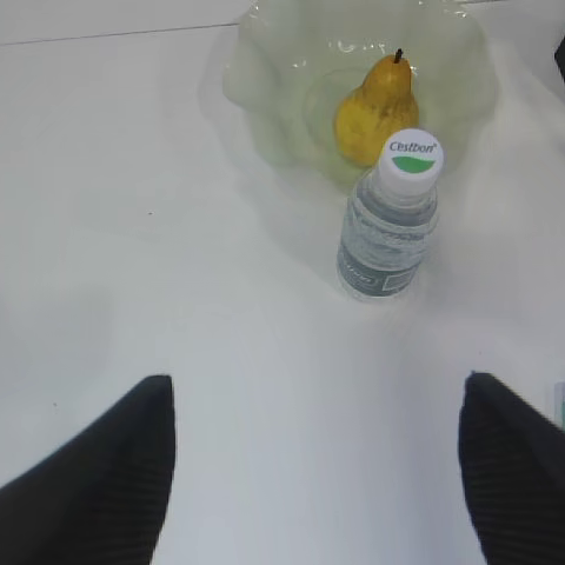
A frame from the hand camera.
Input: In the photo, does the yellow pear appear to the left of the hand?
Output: No.
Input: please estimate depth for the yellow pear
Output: 437 millimetres.
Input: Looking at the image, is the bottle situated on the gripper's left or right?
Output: Right.
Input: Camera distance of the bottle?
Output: 321 millimetres.
